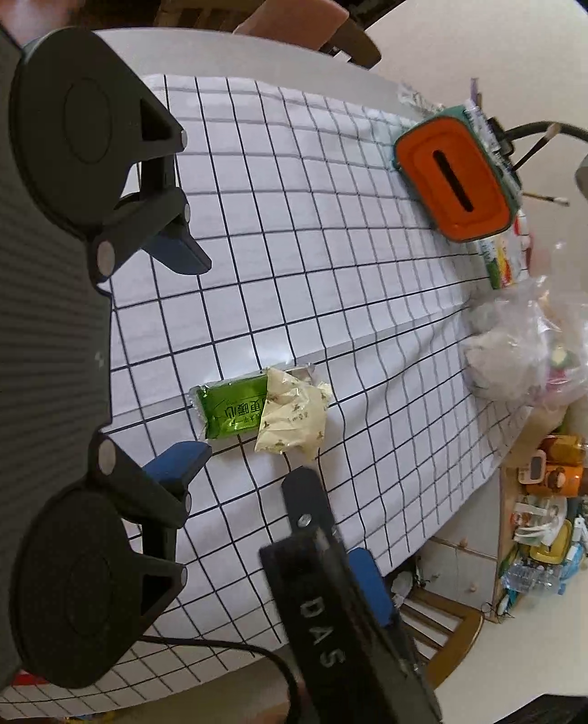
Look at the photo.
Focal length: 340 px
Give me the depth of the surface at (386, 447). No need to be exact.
16 in
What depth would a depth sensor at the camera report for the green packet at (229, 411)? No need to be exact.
11 in
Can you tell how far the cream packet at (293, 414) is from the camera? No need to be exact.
10 in
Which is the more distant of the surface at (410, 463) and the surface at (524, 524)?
the surface at (524, 524)
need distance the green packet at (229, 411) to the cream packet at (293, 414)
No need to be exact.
2 in
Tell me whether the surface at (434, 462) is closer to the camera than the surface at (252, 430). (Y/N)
N
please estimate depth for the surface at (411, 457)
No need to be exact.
17 in
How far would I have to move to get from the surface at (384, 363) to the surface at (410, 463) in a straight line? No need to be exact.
6 in
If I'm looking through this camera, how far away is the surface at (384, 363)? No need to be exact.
16 in
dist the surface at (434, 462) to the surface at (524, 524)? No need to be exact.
16 in
